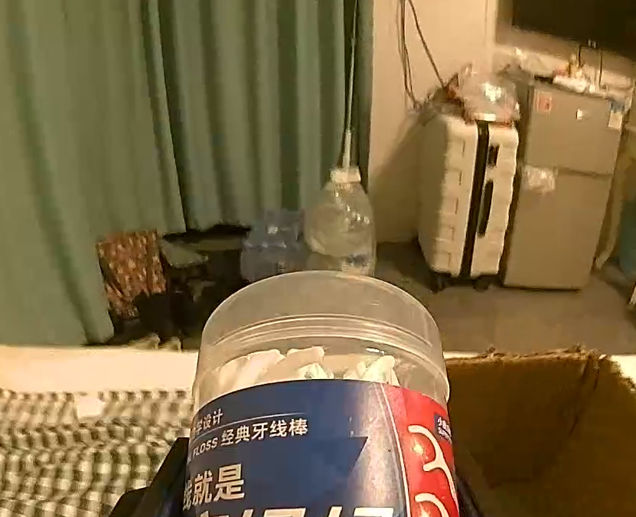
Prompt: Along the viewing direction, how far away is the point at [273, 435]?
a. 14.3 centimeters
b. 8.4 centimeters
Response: b. 8.4 centimeters

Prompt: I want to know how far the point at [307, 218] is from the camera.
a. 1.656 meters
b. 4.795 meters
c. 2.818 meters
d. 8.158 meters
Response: a. 1.656 meters

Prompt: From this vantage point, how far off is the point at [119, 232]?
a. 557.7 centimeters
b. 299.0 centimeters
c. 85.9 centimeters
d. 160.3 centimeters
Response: d. 160.3 centimeters

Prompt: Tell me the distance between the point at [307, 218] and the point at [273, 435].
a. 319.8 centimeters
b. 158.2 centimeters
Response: b. 158.2 centimeters

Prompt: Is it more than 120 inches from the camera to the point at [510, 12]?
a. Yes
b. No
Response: b. No

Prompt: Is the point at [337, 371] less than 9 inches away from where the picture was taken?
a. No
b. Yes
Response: b. Yes

